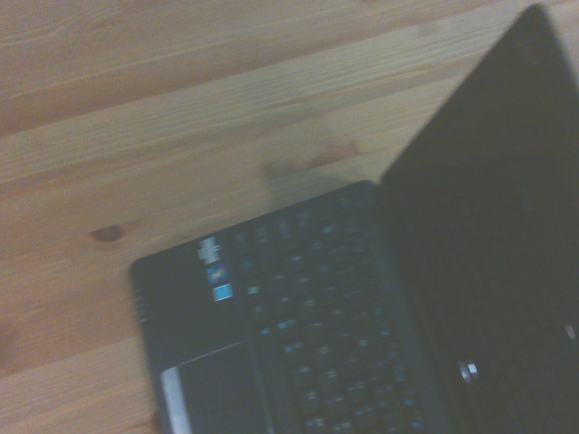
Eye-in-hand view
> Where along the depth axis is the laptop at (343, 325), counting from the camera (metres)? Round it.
0.40
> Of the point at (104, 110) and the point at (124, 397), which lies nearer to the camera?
point at (124, 397)
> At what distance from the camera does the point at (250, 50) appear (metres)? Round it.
0.47
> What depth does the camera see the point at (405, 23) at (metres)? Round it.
0.48
